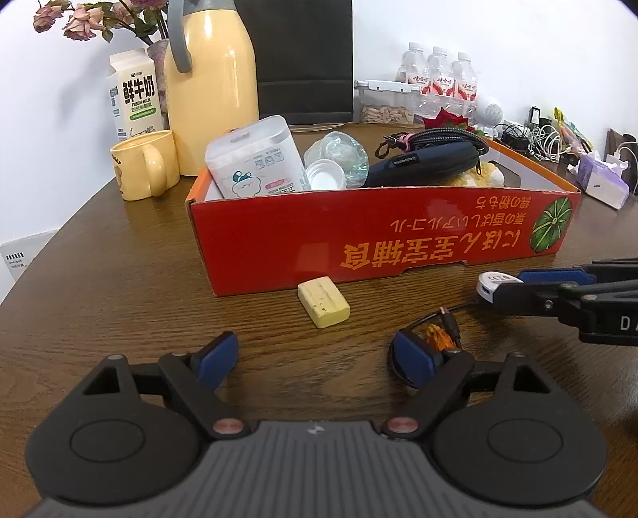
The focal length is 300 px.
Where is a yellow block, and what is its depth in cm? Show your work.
Position in the image: (324, 303)
Edge pixels: (307, 311), (339, 291)
Size in pixels = √((339 − 307)² + (311 − 291)²) = 38 px
Physical size ≈ 2.4 cm
Distance = focal length × physical size / size in pixels = 300 × 2.4 / 38 = 18.9 cm
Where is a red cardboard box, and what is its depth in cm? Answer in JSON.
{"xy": [266, 243], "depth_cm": 17.4}
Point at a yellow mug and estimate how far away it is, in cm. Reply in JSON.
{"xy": [144, 160], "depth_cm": 30.4}
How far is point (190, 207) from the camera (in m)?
0.153
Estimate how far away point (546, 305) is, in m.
0.123
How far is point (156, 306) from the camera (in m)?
0.191
